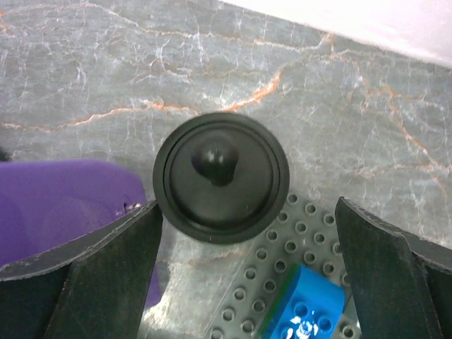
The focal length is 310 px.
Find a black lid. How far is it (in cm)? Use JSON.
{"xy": [220, 171], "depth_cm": 11.0}
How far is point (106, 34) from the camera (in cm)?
27.1
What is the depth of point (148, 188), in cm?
24.2
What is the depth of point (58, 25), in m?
0.270
